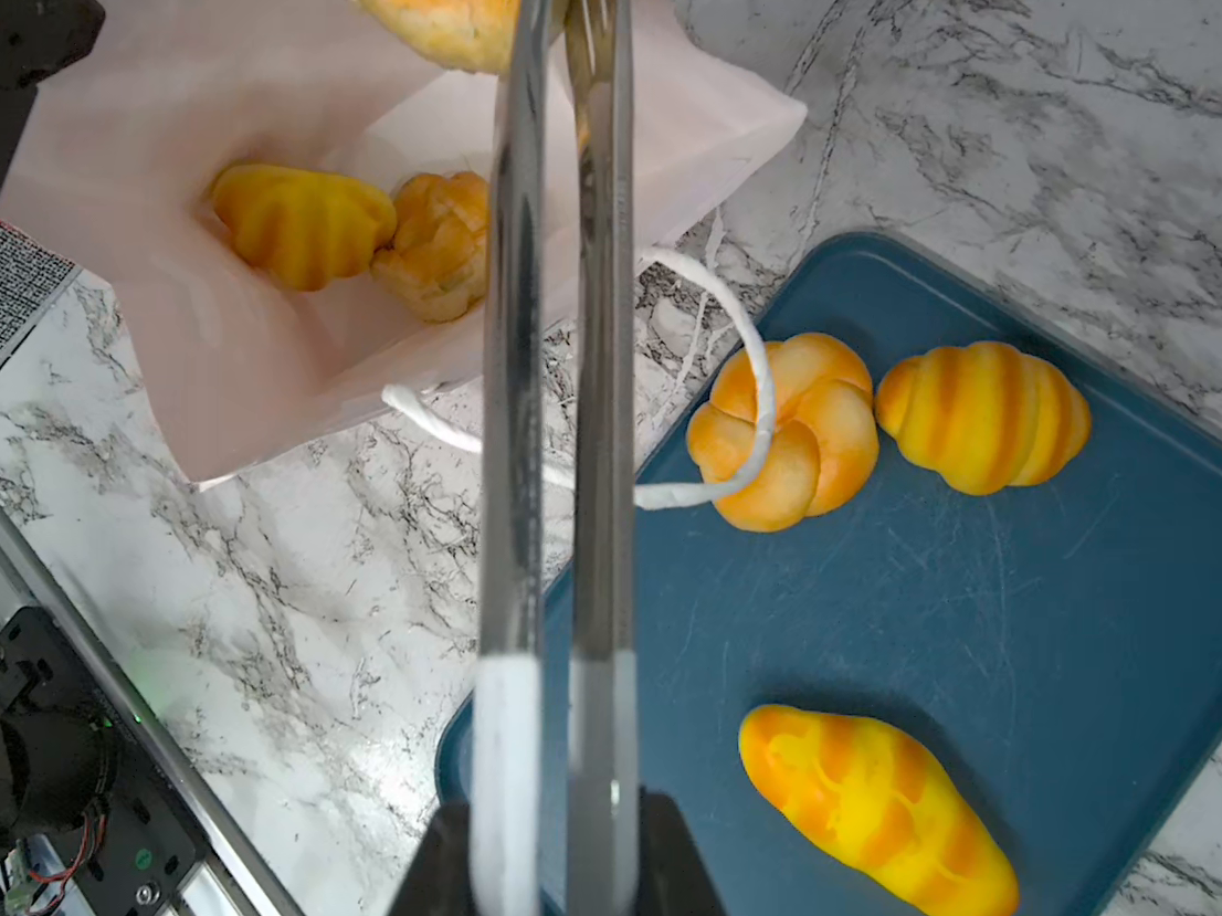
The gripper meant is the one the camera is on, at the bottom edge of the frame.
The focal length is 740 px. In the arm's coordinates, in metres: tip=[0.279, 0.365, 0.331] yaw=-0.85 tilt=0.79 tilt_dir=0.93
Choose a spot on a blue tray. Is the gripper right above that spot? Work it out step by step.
Blue tray: at (1063, 625)
Going straight down, the gripper lands at: (551, 852)
Error right in the picture ≈ 0.190 m
Error up in the picture ≈ 0.046 m
Picture right, in the arm's axes = (cos(yaw), sin(yaw)) = (cos(-0.85), sin(-0.85)) = (0.660, -0.751)
Picture up, in the arm's axes = (-sin(yaw), cos(yaw)) = (0.751, 0.660)
Move = error right × picture right + error up × picture up = 0.190 × (0.660, -0.751) + 0.046 × (0.751, 0.660) = (0.160, -0.112) m
New position = tip + move = (0.279, 0.365) + (0.160, -0.112) = (0.439, 0.253) m
Length of the move = √(0.160² + (-0.112)²) = 0.195 m
Lined up (within 0.02 m)? 0.195 ≥ 0.02, so no
